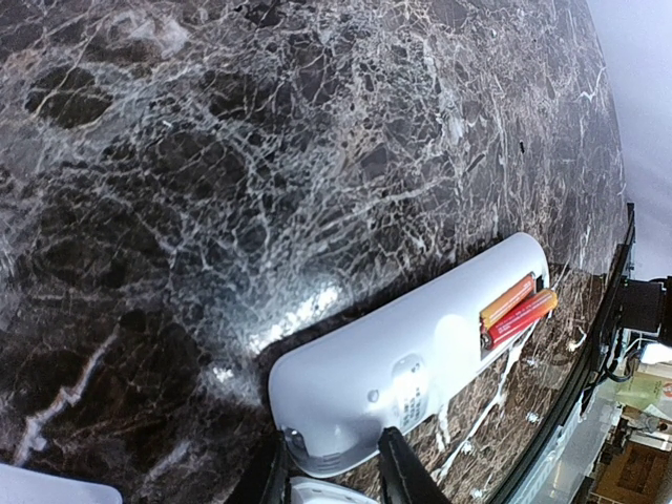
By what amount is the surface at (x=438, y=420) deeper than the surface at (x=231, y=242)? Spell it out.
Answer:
six centimetres
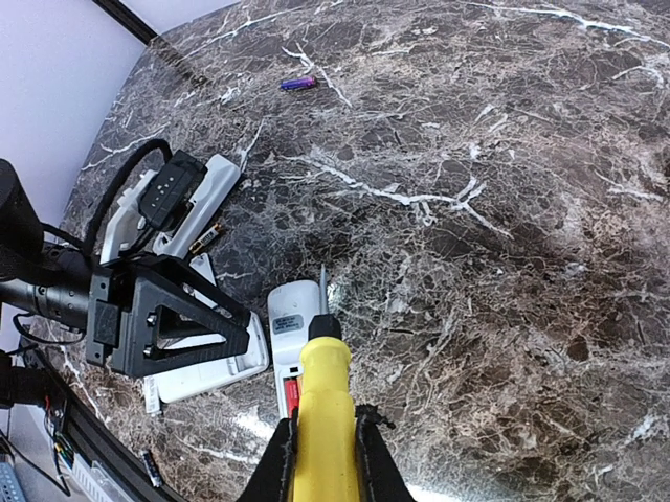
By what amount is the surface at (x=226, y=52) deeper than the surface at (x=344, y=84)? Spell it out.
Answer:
thirteen centimetres
